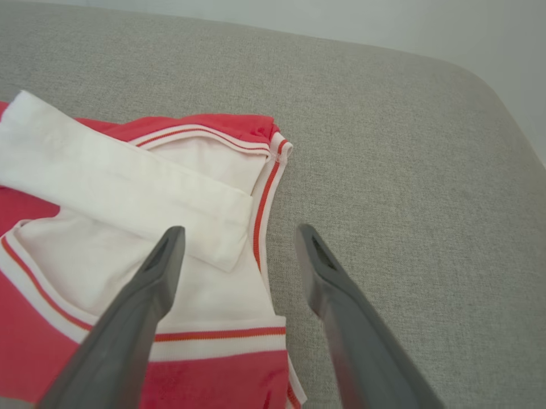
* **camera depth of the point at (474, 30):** 49.5 centimetres.
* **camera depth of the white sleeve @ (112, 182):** 14.1 centimetres.
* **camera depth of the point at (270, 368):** 12.6 centimetres.
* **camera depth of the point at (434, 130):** 27.1 centimetres.
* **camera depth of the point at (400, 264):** 18.3 centimetres.
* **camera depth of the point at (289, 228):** 18.1 centimetres.
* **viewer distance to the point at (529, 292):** 19.2 centimetres.
